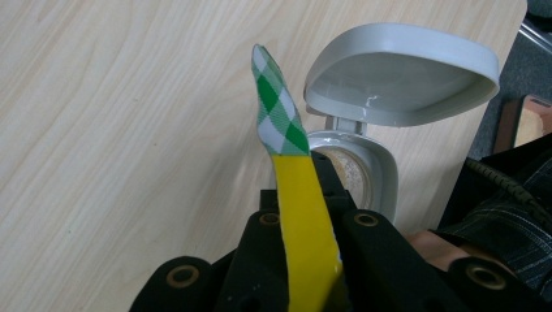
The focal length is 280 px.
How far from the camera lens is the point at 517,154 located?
1.436 ft

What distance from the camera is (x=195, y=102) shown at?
10.29 inches

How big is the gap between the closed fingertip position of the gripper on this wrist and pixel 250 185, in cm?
15.5

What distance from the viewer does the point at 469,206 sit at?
29.9 centimetres

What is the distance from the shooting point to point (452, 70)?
0.396 feet

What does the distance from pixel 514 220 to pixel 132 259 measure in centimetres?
32.1

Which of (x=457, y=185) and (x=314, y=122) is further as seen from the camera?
(x=457, y=185)

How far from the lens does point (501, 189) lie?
261mm

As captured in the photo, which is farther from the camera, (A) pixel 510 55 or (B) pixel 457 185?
(A) pixel 510 55

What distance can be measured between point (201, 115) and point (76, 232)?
0.145 meters

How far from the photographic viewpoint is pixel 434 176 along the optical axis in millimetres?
294

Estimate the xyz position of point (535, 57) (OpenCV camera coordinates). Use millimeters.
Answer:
(1027, -390, 1112)

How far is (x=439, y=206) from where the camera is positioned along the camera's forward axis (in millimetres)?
293

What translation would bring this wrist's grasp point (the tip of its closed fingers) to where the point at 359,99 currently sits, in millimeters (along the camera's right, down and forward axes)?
(39, -41, 51)

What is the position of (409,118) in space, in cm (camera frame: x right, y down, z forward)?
(7.8, -2.2, 16.6)

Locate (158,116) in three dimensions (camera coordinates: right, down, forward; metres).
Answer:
(-0.107, -0.036, 0.255)

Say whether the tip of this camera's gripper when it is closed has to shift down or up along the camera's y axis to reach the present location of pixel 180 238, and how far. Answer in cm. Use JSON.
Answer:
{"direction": "down", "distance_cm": 6.6}

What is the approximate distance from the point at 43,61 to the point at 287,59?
0.216m

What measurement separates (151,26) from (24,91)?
12.1 centimetres

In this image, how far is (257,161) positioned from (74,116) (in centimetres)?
16.4

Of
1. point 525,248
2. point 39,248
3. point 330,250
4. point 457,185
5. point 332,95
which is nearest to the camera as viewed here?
point 330,250

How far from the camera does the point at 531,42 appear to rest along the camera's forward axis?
43.84 inches

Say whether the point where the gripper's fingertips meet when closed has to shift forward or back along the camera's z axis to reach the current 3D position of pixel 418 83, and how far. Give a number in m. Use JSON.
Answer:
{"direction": "forward", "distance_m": 0.024}

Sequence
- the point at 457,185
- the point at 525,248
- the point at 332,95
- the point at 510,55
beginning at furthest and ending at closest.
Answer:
the point at 510,55 > the point at 457,185 > the point at 525,248 > the point at 332,95

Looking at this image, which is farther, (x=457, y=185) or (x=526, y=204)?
(x=457, y=185)

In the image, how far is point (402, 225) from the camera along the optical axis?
285mm

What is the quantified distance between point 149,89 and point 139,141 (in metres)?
0.048
